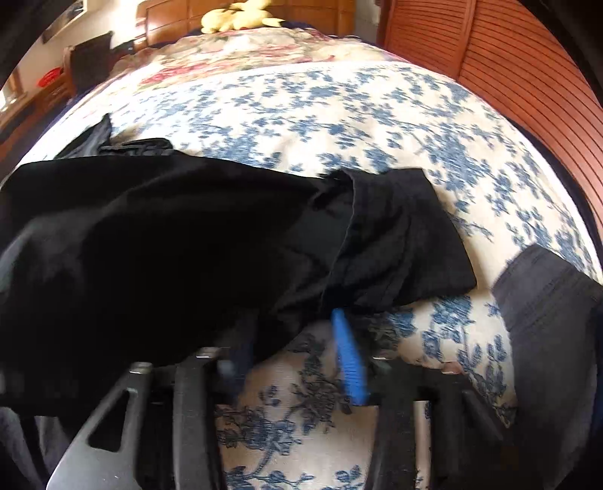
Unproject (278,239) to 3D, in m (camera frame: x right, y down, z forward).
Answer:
(-0.009, -0.006, 0.120)

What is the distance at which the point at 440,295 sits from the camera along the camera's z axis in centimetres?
11.5

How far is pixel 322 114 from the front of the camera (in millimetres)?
236

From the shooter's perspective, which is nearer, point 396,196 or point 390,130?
point 396,196

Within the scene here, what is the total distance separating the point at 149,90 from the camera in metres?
0.388

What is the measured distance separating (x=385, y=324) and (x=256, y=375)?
73 mm

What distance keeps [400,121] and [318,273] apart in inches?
9.16

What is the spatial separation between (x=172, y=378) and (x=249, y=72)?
50.3 centimetres

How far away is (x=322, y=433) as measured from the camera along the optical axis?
0.282 ft

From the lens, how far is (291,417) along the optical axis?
0.091 meters

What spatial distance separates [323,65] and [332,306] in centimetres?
47.2

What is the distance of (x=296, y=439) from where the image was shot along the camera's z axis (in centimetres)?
8.5

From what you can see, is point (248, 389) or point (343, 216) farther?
point (343, 216)

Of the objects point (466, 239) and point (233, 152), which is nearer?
point (466, 239)

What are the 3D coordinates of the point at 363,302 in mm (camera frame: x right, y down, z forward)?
(35, 27, 114)

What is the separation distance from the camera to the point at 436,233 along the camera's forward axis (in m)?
0.117

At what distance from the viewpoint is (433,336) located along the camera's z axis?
0.109 meters
